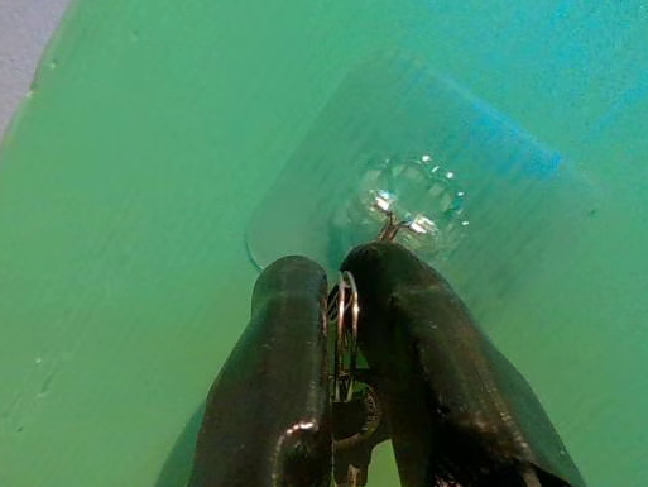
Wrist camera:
(1) Compute the norm of the vector from the surface at <195, 351> to the surface at <521, 299>.
Solution: approx. 7.8 cm
(2) Looking at this photo, what's the depth of the surface at <111, 68>?
Solution: approx. 12.7 cm
(3) Need depth of the surface at <521, 299> from the camera.
Solution: approx. 10.9 cm
(4) How far does the camera sit from the surface at <276, 189>?
Solution: approx. 11.9 cm
(5) camera to the surface at <647, 17> distance pls
Solution: approx. 9.8 cm
